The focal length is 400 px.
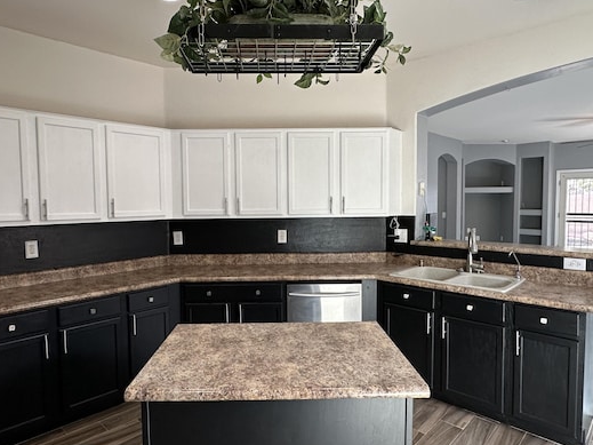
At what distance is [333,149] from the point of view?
11.6 ft

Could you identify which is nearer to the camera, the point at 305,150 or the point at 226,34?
the point at 226,34

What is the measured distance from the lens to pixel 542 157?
8.98 m

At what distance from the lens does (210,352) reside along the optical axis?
63.2 inches

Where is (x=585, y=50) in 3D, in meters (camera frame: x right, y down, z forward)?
(1.97, -1.17, 2.77)

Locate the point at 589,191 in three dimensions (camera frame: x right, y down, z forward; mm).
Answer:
(6394, -677, 8918)

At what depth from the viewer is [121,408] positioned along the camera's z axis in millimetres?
2894

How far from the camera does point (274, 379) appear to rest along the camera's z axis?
4.46 ft

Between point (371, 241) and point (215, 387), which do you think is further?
point (371, 241)

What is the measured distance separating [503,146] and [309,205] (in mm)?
7216

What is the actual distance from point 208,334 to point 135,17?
2.23m

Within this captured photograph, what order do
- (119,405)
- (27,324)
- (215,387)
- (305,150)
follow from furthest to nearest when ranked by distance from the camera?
(305,150)
(119,405)
(27,324)
(215,387)

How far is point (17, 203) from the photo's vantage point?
2674 millimetres

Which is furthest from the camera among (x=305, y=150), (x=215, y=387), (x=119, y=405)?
(x=305, y=150)

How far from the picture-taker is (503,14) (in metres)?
2.75

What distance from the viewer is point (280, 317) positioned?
3.26 meters

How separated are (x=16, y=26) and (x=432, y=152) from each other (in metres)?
6.36

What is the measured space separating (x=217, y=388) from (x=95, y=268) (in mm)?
2477

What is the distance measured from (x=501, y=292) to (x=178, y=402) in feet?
7.32

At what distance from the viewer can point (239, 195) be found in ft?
11.6

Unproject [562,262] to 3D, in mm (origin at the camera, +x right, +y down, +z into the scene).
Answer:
(1943, 292, 2975)

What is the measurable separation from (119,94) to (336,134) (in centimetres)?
195
